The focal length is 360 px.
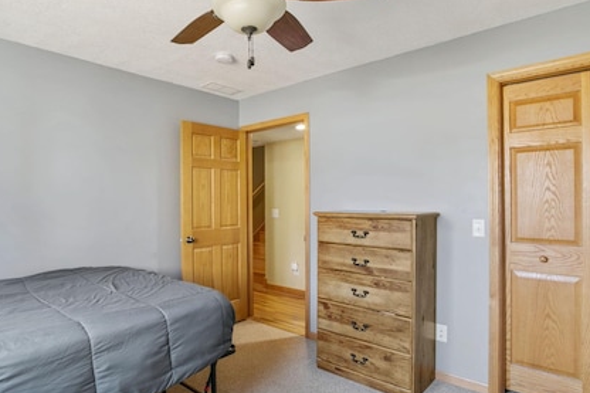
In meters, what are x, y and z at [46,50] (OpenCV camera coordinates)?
(-1.86, -1.09, 2.57)

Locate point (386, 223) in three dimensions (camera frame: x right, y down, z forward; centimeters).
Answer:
(60, 18, 251)

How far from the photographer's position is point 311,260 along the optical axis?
3.38 m

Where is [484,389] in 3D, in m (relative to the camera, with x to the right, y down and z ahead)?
(1.24, 1.28, 2.52)

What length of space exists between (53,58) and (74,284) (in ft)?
5.59

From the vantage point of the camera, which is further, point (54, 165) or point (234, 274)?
point (234, 274)

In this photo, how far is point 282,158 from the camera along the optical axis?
17.2 ft

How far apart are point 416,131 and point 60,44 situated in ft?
8.77

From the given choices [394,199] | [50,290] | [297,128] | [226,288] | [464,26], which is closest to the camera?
[50,290]

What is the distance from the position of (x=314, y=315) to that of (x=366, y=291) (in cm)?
100

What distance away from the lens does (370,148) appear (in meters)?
3.06

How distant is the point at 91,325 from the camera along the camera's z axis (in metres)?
1.46

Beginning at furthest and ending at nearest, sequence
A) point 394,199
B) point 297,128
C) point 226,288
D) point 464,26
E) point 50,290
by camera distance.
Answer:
point 297,128
point 226,288
point 394,199
point 464,26
point 50,290

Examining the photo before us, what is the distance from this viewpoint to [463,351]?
2.61 m

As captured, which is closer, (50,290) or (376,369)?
(50,290)

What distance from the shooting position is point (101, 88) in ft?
9.43

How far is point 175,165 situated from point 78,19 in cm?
147

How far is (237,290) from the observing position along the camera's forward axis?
3784 mm

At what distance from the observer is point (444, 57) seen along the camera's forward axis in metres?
2.71

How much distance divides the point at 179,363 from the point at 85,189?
1771 millimetres

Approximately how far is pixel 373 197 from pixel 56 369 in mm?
2410

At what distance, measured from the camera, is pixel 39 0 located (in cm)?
195
